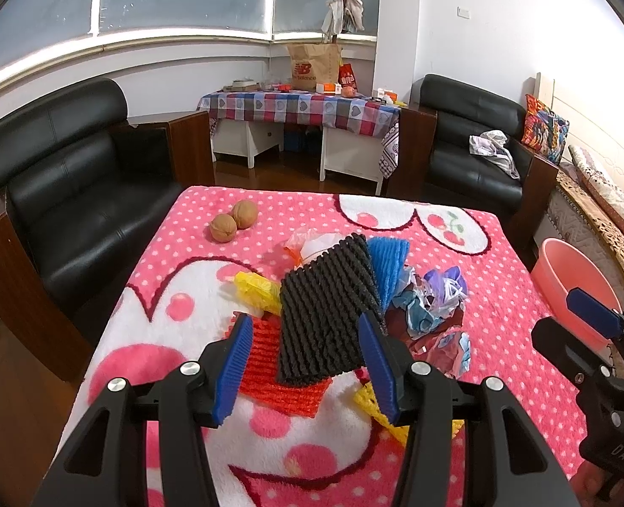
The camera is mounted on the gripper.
If I drew a straight line from the surface at (x=218, y=263) to the surface at (x=236, y=211), how long would it be in cm? Number only. 7.3
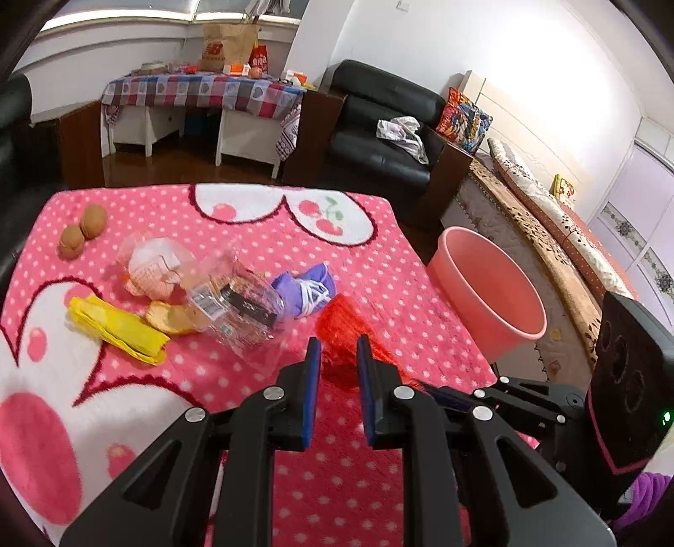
If I drew a straight line from the surface at (x=271, y=195) to the surface at (x=293, y=152), how long would it be in cm? Number only. 98.8
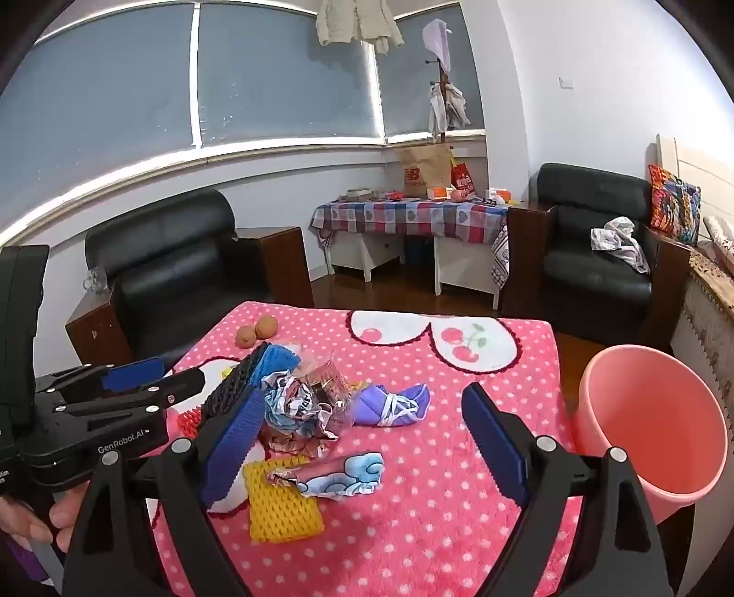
If I drew a straight line from the surface at (x=426, y=111) to the surface at (x=214, y=462), how long would it be in cm? Number only. 241.9
